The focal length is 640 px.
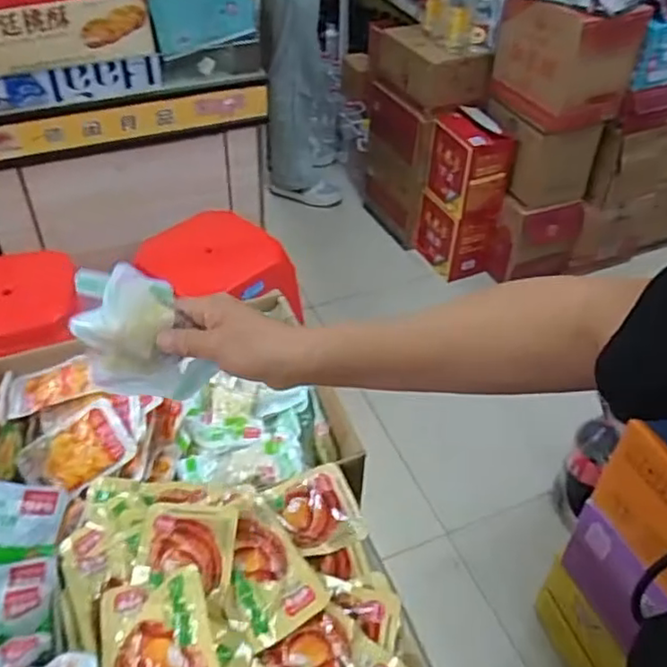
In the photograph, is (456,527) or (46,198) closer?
(46,198)

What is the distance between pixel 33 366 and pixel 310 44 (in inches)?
66.32

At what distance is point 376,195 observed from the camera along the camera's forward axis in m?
2.224

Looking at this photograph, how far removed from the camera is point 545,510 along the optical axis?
5.067 ft

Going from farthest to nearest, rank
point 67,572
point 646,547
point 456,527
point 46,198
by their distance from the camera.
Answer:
point 456,527 > point 46,198 > point 646,547 > point 67,572

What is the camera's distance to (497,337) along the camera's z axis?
45.6cm

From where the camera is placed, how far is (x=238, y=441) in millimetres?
682

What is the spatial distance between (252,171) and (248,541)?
1222mm

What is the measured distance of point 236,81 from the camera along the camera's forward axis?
4.583ft

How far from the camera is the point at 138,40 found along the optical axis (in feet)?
4.131

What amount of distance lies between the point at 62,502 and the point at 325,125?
8.188 ft

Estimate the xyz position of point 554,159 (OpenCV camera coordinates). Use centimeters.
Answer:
(64.8, -51.8, 187.4)

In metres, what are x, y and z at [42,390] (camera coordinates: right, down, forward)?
(-0.308, 0.059, 0.665)

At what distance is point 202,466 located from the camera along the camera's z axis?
2.138ft

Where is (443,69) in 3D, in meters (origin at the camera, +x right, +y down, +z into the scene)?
(0.333, -0.808, 1.892)

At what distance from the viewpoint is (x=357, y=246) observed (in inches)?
90.61

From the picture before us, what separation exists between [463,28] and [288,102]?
0.612 metres

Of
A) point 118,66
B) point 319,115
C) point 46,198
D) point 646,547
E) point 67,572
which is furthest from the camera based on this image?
point 319,115

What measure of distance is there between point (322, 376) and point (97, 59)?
1.085 meters

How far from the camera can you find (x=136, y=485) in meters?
0.564

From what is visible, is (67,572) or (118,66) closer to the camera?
(67,572)

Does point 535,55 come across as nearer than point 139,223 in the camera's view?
No

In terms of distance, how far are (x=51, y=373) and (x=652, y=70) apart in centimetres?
177.8
